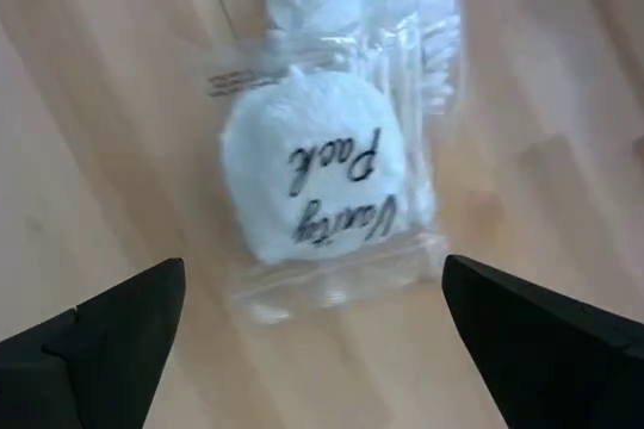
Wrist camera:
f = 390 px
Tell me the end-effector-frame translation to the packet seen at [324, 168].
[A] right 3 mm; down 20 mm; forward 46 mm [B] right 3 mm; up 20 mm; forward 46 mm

B

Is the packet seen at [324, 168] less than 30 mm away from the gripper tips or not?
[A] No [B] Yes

A

